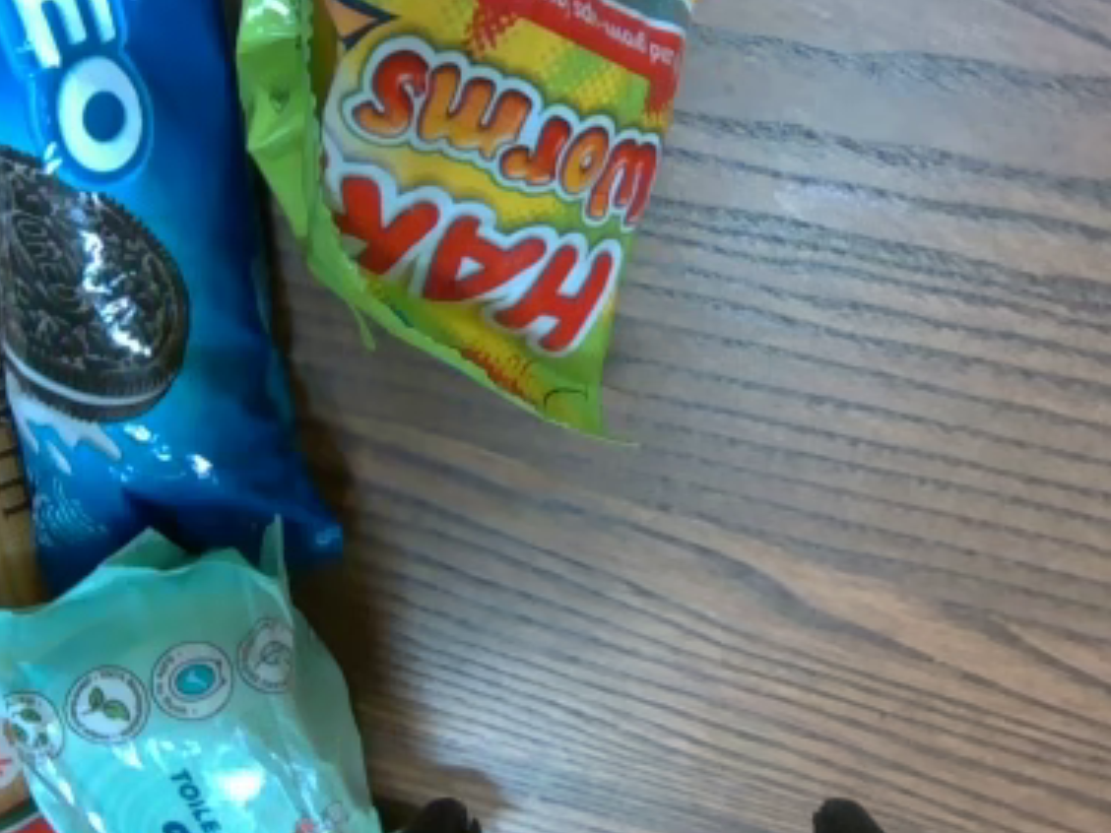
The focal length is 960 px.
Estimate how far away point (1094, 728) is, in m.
0.25
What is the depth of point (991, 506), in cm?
22.4
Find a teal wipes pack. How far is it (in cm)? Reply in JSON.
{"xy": [163, 683], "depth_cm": 17.3}
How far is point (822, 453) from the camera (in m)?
0.22
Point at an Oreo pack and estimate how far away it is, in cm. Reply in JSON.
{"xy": [84, 69], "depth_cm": 15.0}
